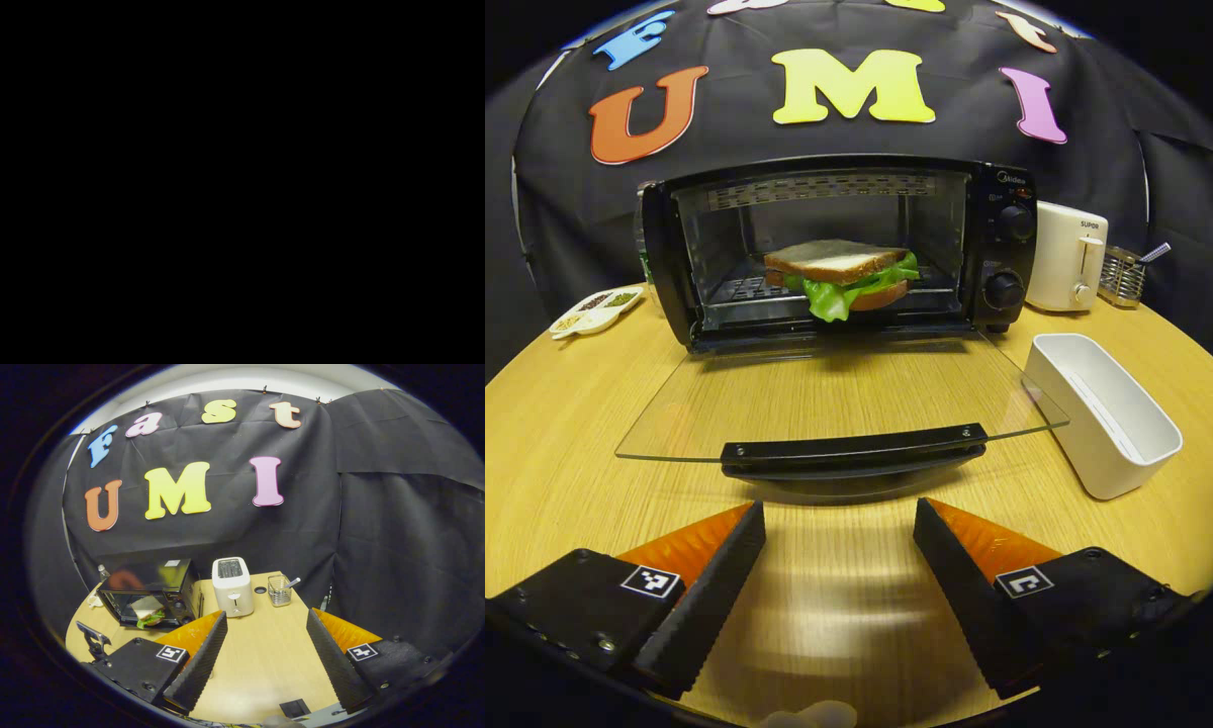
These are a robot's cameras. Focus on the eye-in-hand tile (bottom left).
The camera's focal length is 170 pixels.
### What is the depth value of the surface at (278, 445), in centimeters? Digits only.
72.8

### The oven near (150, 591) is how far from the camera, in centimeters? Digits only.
39.7

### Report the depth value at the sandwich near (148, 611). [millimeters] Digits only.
407

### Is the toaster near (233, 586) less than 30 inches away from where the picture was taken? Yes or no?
yes

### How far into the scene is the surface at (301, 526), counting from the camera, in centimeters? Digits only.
88.1

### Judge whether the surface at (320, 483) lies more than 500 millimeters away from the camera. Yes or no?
yes

